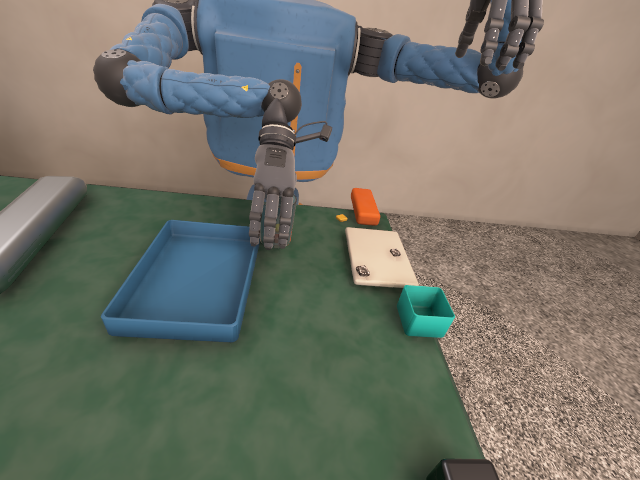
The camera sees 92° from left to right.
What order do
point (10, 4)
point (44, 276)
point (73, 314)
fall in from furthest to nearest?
point (10, 4)
point (44, 276)
point (73, 314)

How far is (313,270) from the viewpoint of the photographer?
52.9 cm

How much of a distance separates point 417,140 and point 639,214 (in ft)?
6.892

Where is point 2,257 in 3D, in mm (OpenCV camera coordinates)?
(-421, 23, 408)

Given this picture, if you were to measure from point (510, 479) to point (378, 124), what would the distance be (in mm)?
1931

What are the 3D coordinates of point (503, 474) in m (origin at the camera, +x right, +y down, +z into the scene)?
(0.641, 0.819, 1.073)

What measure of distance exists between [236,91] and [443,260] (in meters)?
1.868

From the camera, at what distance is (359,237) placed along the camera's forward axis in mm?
597

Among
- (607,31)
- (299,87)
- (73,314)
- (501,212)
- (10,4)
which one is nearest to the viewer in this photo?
(73,314)

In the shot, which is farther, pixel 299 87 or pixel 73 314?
pixel 299 87

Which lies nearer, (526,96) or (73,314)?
(73,314)

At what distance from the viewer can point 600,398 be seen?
136.5 cm

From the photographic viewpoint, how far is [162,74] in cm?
52.5

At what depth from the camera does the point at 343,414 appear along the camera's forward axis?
1.116ft

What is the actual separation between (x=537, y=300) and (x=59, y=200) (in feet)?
7.372

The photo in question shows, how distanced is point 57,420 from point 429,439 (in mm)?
378

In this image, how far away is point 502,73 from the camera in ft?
2.108

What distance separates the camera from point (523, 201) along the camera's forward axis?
2475 mm

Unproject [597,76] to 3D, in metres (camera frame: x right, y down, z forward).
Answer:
(1.765, -1.040, 1.953)

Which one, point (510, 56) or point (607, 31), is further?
point (607, 31)

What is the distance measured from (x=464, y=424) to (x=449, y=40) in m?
2.109

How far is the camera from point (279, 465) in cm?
29.4

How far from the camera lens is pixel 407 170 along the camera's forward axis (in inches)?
90.16
